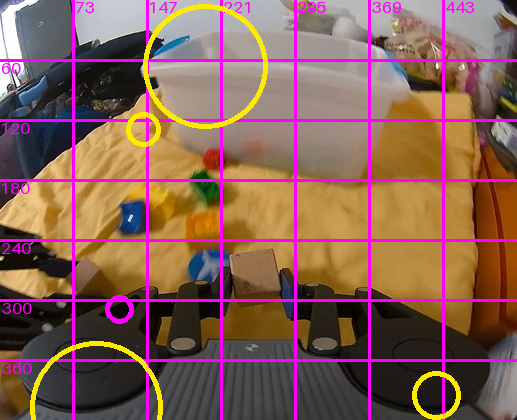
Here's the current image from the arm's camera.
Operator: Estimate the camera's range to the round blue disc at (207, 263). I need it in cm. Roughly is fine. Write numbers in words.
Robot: twenty centimetres
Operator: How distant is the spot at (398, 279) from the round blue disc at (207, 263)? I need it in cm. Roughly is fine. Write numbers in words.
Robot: seventeen centimetres
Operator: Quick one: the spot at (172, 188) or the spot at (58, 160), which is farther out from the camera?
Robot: the spot at (58, 160)
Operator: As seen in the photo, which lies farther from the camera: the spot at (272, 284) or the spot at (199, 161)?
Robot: the spot at (199, 161)
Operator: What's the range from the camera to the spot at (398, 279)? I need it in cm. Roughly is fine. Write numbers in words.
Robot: eighteen centimetres
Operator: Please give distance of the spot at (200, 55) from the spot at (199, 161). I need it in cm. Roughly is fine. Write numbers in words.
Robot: seventeen centimetres
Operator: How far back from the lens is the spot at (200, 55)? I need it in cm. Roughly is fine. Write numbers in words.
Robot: twenty-nine centimetres
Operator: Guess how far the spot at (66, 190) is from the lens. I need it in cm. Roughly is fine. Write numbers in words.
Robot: twenty-seven centimetres
